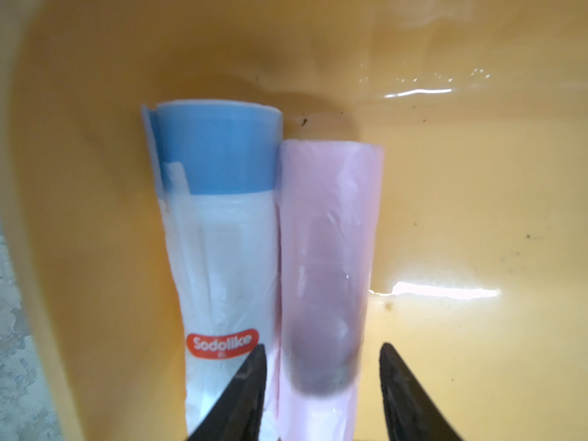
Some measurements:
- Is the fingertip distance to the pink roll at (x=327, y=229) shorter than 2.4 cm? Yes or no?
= No.
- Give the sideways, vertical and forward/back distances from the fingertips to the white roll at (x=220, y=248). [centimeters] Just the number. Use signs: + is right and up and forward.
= [-4, +4, +1]
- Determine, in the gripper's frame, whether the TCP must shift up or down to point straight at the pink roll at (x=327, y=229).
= up
